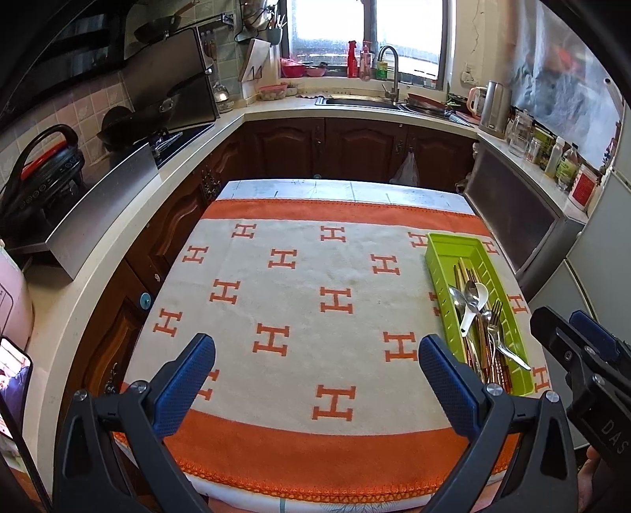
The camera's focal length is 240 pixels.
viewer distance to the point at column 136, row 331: 0.396 meters
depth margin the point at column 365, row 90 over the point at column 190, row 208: 0.555 meters
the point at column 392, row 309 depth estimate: 0.340 meters
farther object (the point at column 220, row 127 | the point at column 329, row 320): The point at column 220, row 127
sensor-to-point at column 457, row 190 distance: 1.041 meters
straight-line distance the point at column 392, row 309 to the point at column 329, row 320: 0.095 meters
